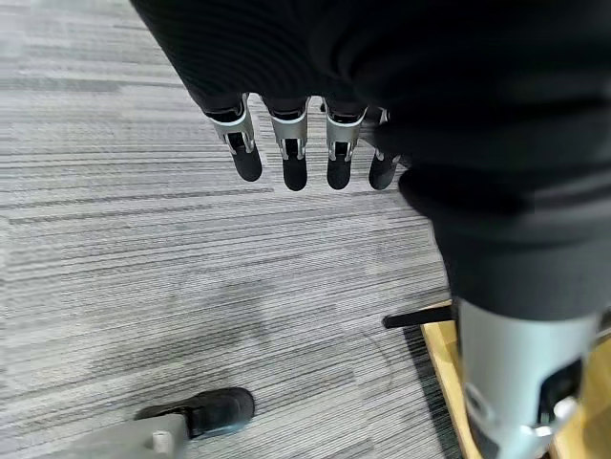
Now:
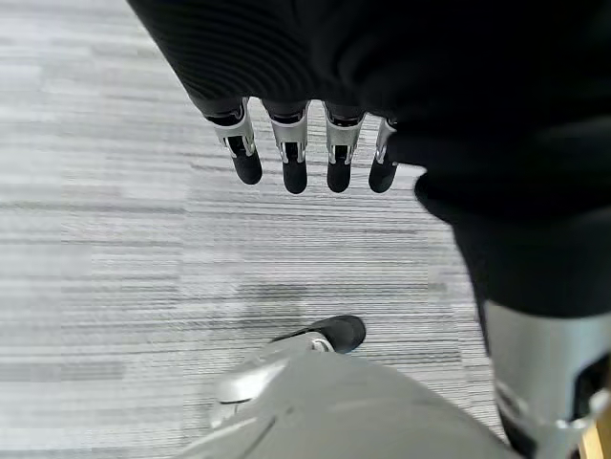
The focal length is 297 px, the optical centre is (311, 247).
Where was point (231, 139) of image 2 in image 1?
on the gripper
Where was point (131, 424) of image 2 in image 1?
out of view
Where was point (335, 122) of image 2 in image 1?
on the gripper
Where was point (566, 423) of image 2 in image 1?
on the gripper
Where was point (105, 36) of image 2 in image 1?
out of view
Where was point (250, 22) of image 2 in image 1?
on the gripper
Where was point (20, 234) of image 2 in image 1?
out of view
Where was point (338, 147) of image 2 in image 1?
on the gripper
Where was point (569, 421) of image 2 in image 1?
on the gripper
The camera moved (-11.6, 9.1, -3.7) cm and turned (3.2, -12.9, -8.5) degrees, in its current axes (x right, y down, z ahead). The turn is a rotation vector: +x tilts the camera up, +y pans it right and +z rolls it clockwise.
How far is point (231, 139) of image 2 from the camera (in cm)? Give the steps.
Same point in image 1: it moves with the camera, so can't triangulate
Depth: about 14.5 cm
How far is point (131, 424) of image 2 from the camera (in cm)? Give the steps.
Same point in image 1: out of view, so can't triangulate
Depth: about 48.3 cm
